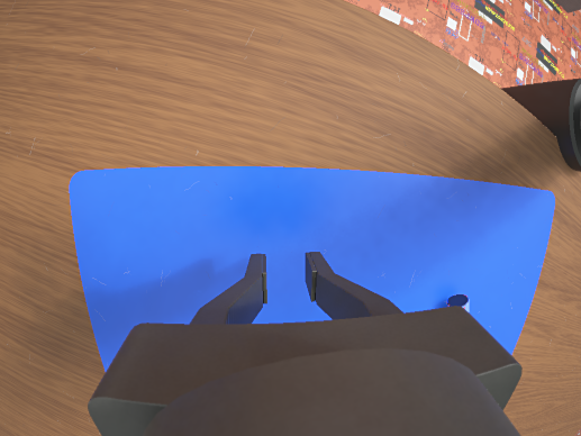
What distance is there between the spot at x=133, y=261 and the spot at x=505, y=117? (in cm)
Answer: 29.4
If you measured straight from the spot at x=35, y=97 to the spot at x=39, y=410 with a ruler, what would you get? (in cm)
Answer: 32.2
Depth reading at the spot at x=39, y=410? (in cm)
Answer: 21.4
